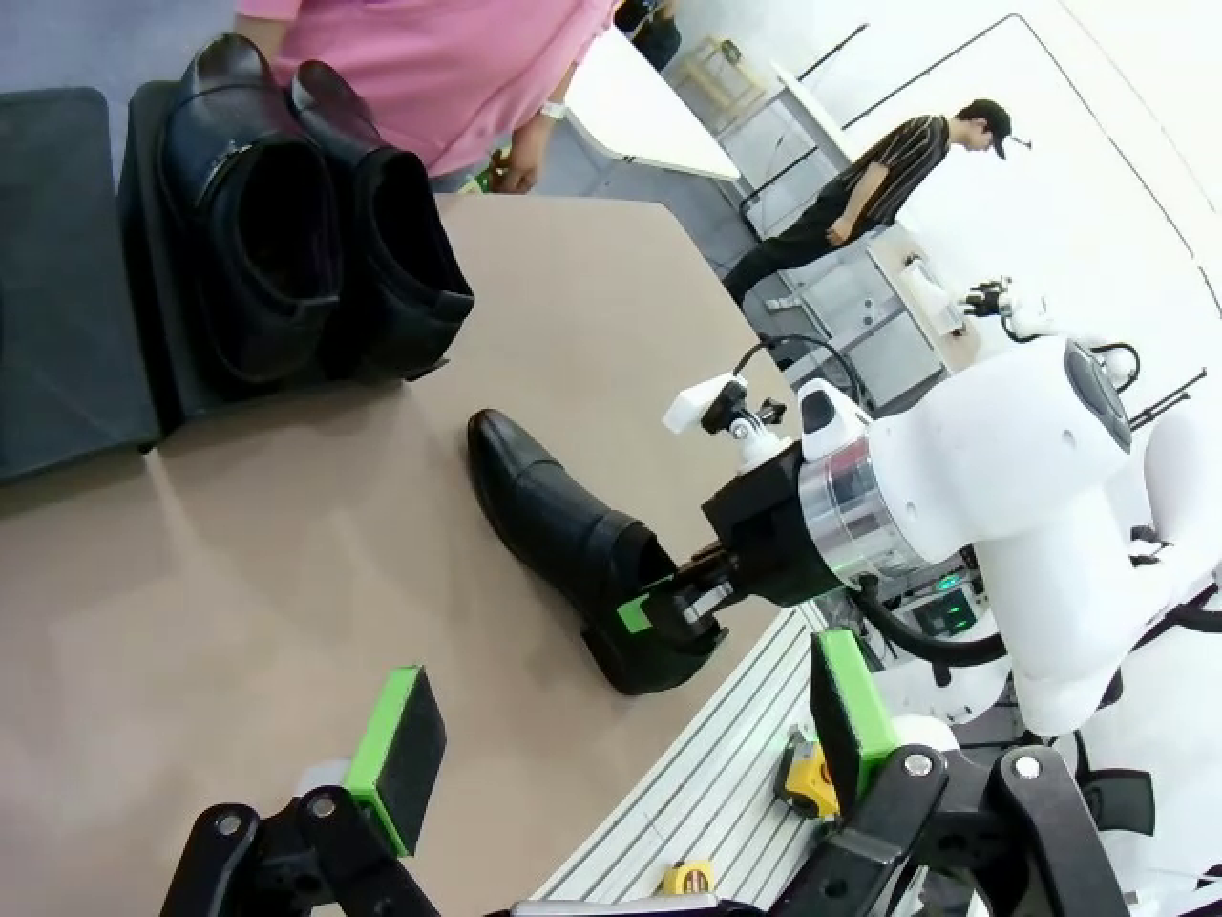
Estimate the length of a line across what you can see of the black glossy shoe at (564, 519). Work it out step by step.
Physical span ≈ 27.2 cm
Edge pixels: (482, 411), (686, 679)
Span in the image = √((686 - 482)² + (679 - 411)²) = 337 px
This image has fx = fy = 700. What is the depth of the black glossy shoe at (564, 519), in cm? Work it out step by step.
Depth = focal length × physical span / span in the image = 700 × 27.2 / 337 = 56.5 cm
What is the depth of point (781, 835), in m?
0.797
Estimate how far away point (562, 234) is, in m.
0.838
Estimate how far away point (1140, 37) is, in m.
2.524
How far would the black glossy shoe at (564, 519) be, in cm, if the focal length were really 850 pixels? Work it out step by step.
Depth = focal length × physical span / span in the image = 850 × 27.2 / 337 = 68.6 cm
